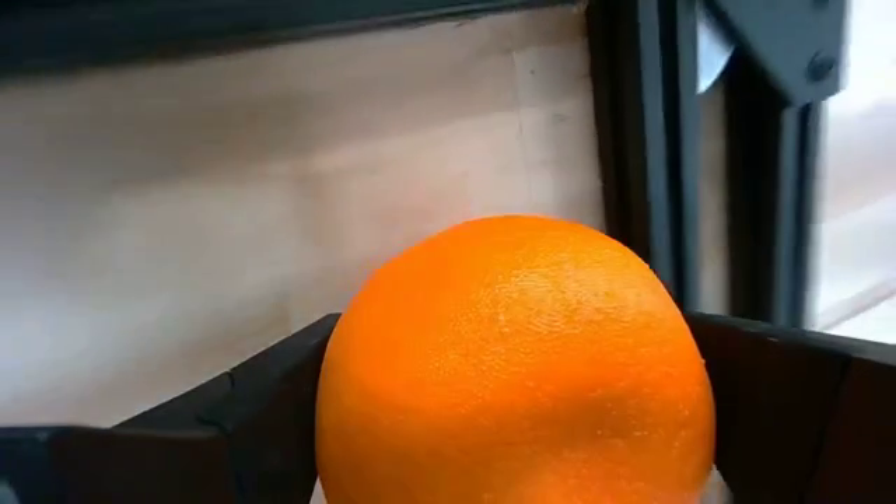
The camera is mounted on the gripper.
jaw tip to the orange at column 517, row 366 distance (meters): 0.040
